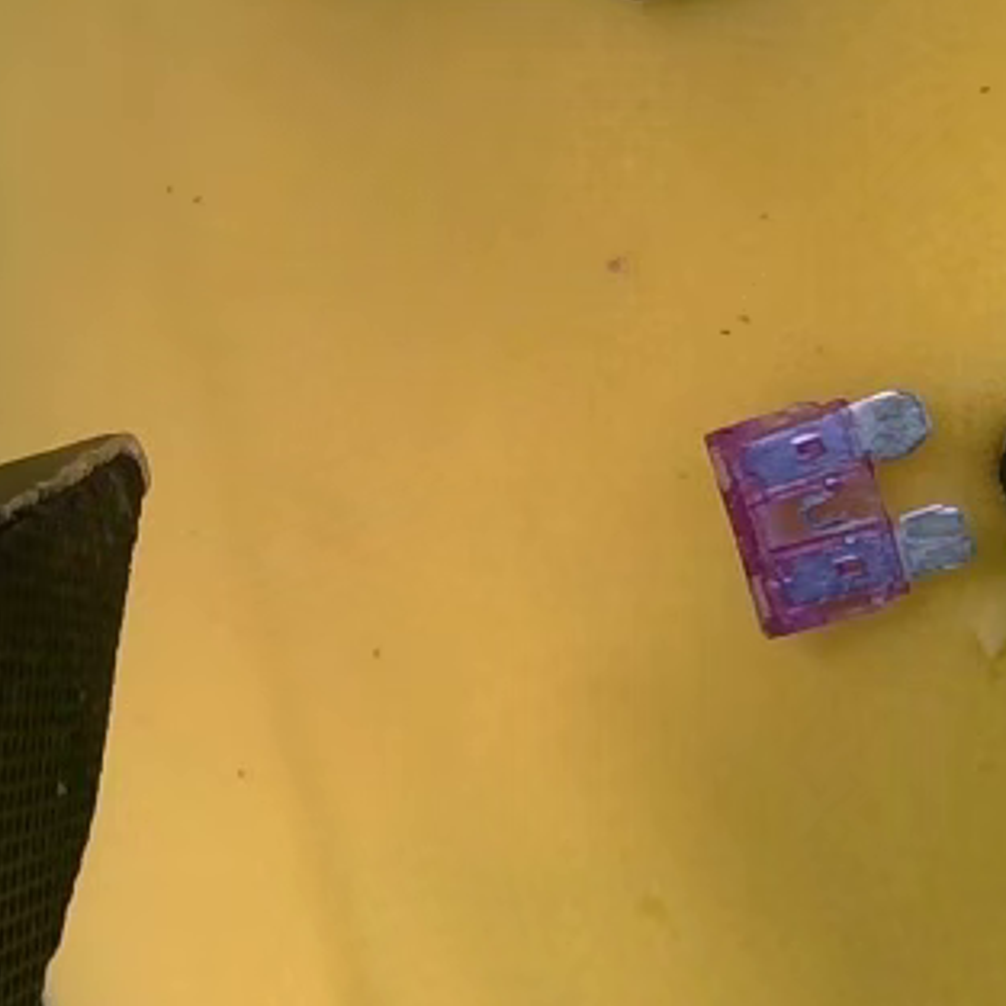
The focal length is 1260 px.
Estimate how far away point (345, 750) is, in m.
0.15
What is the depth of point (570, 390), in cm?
12.7
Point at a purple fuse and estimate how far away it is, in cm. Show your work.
Pixel: (824, 544)
Edges: (811, 405), (873, 607)
Size in the image = √((873 − 811)² + (607 − 405)²) = 211 px
True size ≈ 1.7 cm
Distance = focal length × true size ÷ size in the image = 1260 × 1.7 ÷ 211 = 10.2 cm
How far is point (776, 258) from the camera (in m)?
0.11
